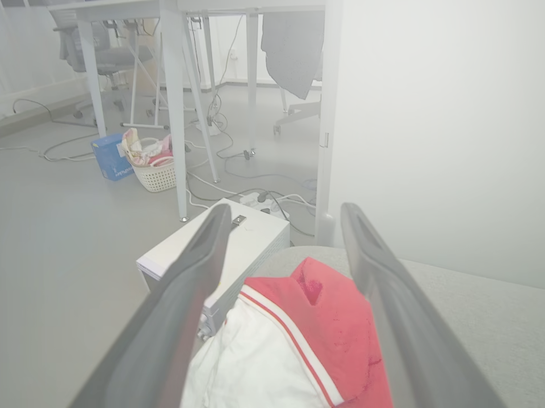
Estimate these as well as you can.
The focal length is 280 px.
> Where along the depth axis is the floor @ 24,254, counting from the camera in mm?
979
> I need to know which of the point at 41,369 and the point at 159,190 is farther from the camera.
point at 159,190
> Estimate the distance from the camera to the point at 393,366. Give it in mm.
62
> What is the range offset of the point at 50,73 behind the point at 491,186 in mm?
1726
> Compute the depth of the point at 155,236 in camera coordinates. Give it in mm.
1022
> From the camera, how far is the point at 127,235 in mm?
1037
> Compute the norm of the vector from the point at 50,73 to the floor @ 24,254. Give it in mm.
2008
